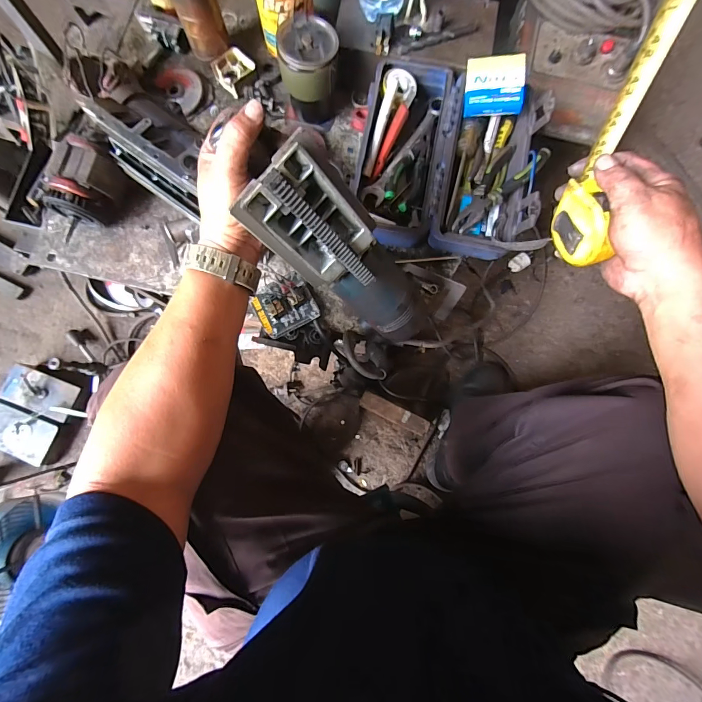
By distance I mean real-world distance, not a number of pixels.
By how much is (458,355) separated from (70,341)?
895mm

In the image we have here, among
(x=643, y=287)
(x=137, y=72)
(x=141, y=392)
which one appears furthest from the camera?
(x=137, y=72)

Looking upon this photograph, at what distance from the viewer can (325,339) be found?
54.2 cm

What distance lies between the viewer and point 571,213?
358 millimetres

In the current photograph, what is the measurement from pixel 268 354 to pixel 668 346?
0.71 m

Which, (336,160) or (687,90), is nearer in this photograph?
(336,160)

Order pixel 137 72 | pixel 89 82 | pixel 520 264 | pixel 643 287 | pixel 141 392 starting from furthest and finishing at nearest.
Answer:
pixel 520 264
pixel 137 72
pixel 89 82
pixel 643 287
pixel 141 392

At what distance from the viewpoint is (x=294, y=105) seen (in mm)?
585

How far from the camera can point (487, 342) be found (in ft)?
2.81

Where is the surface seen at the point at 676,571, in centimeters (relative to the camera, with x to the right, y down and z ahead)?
(30.8, 20.9, 34.1)

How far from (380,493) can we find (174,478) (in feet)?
1.29

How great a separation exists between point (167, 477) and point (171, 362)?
0.305 feet

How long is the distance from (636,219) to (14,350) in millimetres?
1159

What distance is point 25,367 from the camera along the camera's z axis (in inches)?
30.42

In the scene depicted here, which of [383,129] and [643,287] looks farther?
[383,129]

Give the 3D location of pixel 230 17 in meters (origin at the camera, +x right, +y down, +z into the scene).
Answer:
(-0.209, -0.581, 0.627)

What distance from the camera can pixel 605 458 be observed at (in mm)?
352

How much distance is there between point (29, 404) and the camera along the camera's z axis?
0.77m

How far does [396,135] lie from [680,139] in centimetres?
89.5

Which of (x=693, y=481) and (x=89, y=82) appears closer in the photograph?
(x=693, y=481)

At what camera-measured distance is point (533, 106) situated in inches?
20.96

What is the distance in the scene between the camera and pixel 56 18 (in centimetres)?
104.8

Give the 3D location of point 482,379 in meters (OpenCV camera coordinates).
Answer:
(0.291, 0.062, 0.796)
